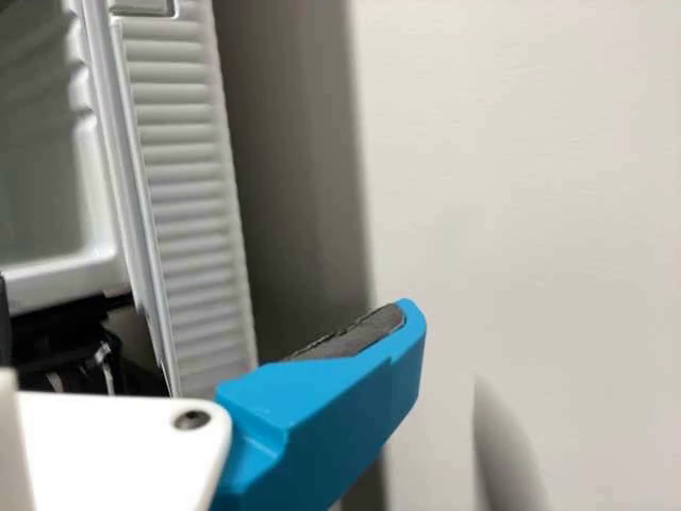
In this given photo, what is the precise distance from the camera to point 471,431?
20.5 cm

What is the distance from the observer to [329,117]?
9.11 inches

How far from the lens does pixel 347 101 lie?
0.724 feet

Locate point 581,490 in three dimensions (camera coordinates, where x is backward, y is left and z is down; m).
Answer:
(-0.172, -0.086, 0.084)

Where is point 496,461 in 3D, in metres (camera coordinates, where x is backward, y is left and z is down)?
(-0.198, -0.064, 0.085)

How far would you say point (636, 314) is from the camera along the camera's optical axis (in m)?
0.147

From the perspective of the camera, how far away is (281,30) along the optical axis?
0.808 feet

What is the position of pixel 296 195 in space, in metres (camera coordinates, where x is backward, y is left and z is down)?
(-0.264, 0.024, -0.033)

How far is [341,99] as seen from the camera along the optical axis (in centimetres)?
22.4

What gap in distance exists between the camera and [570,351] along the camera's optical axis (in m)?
0.165

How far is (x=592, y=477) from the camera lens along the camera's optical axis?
0.552 feet

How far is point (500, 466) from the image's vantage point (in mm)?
197
